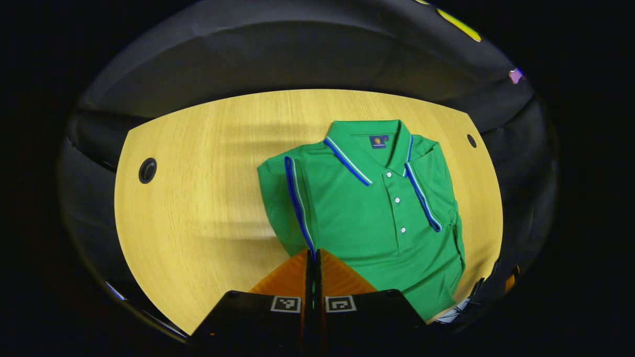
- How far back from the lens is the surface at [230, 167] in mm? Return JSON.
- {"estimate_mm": 225}
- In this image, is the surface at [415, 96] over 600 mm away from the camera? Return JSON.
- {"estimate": false}
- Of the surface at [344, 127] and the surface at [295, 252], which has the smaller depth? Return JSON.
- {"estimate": "surface at [295, 252]"}
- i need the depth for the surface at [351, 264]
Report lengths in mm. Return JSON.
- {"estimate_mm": 202}
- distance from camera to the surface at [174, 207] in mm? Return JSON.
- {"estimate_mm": 189}
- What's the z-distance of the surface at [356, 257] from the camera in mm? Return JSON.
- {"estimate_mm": 206}
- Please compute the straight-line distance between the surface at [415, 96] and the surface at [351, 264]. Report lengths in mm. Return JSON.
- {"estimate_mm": 462}
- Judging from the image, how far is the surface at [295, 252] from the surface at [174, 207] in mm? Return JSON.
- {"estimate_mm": 207}
